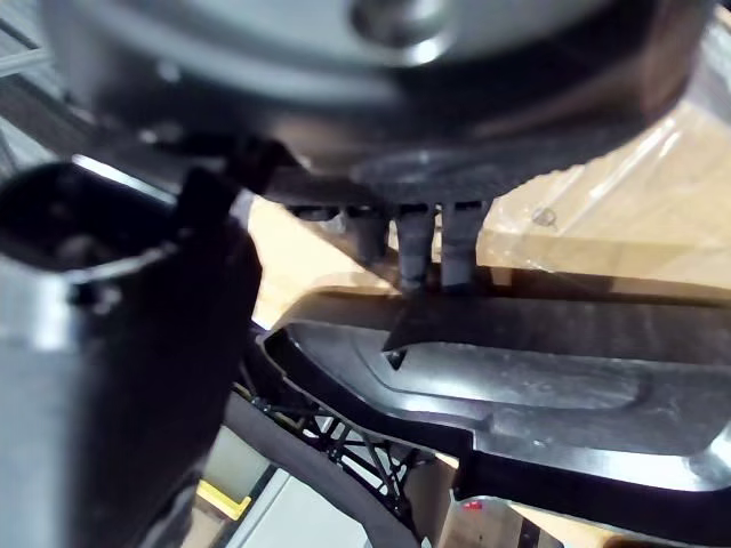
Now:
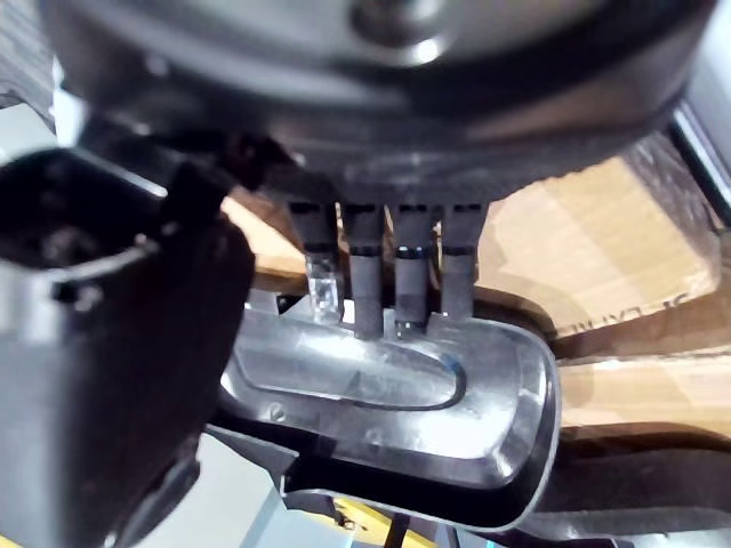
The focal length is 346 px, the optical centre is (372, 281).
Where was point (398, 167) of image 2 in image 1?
on the gripper
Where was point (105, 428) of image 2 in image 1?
on the gripper
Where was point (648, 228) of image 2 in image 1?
out of view
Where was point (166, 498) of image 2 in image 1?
on the gripper
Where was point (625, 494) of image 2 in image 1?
out of view
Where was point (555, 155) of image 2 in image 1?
on the gripper
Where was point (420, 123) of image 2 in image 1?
on the gripper
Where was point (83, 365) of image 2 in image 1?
on the gripper
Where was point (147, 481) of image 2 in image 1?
on the gripper
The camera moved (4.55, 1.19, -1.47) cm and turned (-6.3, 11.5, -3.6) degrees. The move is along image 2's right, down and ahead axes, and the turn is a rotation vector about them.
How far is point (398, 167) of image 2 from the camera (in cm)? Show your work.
Same point in image 1: it moves with the camera, so can't triangulate
Depth by eye ≈ 7.1 cm
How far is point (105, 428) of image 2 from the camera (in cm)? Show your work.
Same point in image 1: it moves with the camera, so can't triangulate
Depth by eye ≈ 5.6 cm
